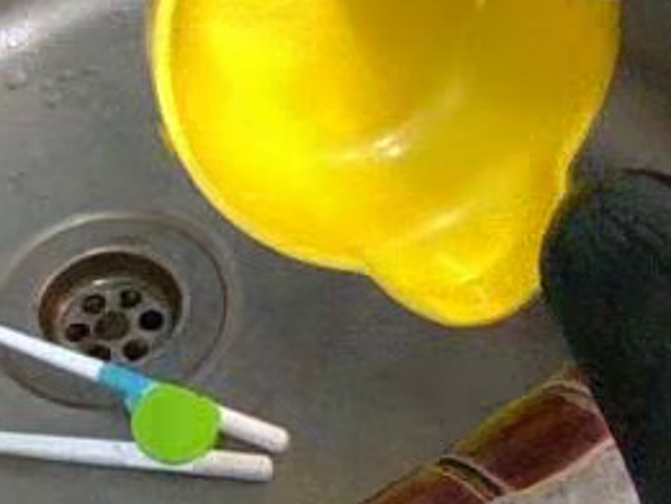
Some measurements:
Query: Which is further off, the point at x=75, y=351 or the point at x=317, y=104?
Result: point at x=75, y=351
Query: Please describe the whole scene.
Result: A yellow plastic container with a pouring spout sits near a round drain with several holes. Two white sticks joined by a coloured connector lie beside the drain. A dark object comes in from the right edge, and something reddish-brown is at the lower right.
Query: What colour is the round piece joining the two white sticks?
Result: The round piece is bright green.
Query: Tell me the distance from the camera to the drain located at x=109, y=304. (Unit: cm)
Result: 35.8
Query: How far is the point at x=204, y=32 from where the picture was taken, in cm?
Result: 22.6
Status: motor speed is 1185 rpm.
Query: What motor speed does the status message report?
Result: The reported motor speed is 1185 rpm.
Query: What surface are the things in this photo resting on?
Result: They are in a grey metal sink.
